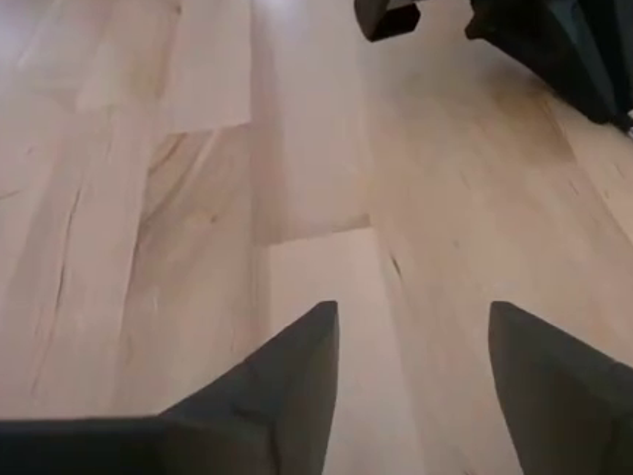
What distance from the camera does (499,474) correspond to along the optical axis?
121 mm

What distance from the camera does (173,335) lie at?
6.51 inches

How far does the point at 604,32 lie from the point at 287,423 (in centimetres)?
23.7

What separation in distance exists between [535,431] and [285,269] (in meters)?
0.11

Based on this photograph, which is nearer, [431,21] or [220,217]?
[220,217]

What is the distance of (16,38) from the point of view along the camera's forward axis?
32.5cm

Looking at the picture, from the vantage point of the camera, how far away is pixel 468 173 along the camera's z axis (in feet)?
0.64

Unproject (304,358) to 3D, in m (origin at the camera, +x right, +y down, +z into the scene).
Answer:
(-0.002, 0.019, 0.075)

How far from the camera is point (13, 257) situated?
19.9cm

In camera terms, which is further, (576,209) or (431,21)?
(431,21)

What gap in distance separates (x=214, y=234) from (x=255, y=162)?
0.138 feet

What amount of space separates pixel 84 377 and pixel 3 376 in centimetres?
2.7

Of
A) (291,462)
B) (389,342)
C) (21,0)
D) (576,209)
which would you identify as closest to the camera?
(291,462)

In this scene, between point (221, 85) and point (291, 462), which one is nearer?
point (291, 462)

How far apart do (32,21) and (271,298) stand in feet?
0.96

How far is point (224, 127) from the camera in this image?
23.6 centimetres

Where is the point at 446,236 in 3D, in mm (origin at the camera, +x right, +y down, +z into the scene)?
(49, -1, 174)

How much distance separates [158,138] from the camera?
23.7 cm

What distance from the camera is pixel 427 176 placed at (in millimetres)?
196

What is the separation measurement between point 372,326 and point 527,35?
6.31 inches

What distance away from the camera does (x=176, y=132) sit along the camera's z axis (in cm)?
23.8

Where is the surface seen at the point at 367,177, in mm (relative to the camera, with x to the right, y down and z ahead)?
(22, -25, 200)

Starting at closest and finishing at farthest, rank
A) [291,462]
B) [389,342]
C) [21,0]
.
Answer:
[291,462] → [389,342] → [21,0]
